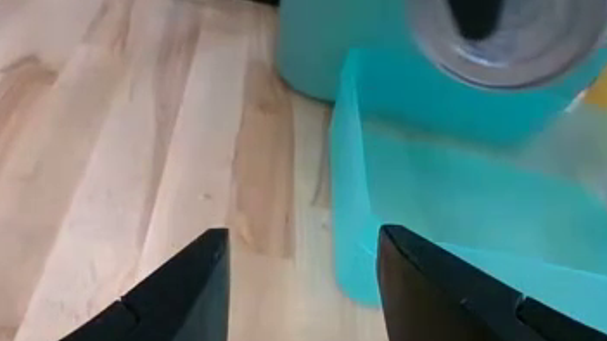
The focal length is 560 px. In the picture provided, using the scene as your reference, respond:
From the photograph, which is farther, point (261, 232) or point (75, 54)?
point (75, 54)

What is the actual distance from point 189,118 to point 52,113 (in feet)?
0.30

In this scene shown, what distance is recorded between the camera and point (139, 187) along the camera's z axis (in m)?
0.34

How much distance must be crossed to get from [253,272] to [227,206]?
1.99 inches

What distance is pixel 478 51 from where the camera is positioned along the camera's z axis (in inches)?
9.30

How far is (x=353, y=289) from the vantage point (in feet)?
1.05

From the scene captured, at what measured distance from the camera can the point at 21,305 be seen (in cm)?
25.9

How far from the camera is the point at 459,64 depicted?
245 mm

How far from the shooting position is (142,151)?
36.2 centimetres

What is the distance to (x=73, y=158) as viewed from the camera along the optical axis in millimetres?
338

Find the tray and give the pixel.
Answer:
(526, 236)

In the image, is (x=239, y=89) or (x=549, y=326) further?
(x=239, y=89)

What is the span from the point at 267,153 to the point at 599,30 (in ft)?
0.77

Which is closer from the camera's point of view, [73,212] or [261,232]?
[73,212]

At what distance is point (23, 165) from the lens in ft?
1.06

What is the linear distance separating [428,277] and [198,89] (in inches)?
14.59

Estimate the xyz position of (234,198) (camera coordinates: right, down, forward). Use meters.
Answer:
(-0.045, 0.017, 0.355)

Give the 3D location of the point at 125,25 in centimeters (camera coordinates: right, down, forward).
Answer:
(-15.3, -12.5, 46.9)
